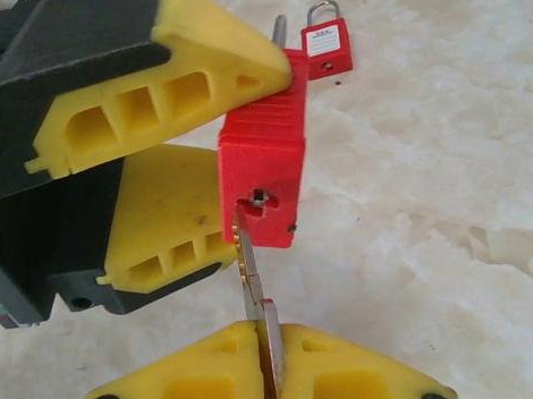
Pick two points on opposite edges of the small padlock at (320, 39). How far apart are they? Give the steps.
Real size ≈ 3.9 cm
Edge pixels: (302, 43), (349, 33)
Apparent size = √((349 - 302)² + (43 - 33)²) = 48 px
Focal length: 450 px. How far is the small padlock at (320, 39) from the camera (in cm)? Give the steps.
Distance = focal length × real size / apparent size = 450 × 3.9 / 48 = 36.6 cm
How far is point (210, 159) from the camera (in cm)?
15.3
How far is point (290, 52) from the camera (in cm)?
12.8
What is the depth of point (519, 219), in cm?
25.7
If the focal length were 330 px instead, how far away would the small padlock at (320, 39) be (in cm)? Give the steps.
Distance = focal length × real size / apparent size = 330 × 3.9 / 48 = 26.8 cm
